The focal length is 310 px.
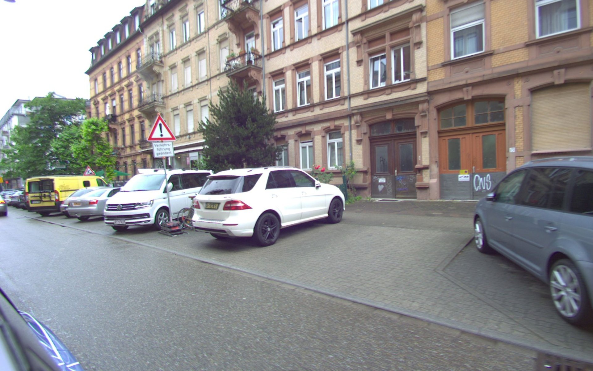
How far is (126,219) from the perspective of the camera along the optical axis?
9315mm

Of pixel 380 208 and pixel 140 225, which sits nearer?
pixel 140 225

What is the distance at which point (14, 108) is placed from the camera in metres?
61.1

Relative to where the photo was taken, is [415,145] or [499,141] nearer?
[499,141]

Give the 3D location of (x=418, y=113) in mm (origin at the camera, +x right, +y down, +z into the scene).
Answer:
(5406, -2974, 13224)

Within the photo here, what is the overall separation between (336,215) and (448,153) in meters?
6.62

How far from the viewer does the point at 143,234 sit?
9497 mm

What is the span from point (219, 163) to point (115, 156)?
23473 millimetres

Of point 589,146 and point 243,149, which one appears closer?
point 589,146

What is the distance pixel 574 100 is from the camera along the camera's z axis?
1015cm

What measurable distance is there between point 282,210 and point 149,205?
4.64 m

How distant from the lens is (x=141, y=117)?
28877 mm

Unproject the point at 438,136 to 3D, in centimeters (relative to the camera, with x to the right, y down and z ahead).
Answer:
(619, -197, 1299)

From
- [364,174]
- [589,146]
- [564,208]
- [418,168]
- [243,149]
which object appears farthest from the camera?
[243,149]

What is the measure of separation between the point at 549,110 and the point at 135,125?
3308 centimetres

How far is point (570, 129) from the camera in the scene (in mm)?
10275

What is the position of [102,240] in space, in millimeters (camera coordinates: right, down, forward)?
(-5481, 1576, 8893)

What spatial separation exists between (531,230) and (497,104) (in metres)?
11.7

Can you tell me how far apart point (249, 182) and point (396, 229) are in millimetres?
3844

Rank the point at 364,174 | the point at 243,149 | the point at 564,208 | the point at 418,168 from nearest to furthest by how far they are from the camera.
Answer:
the point at 564,208 → the point at 418,168 → the point at 364,174 → the point at 243,149

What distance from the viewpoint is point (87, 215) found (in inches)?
525

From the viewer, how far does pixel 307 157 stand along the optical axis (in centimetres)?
1760

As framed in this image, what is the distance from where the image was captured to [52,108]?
117 feet
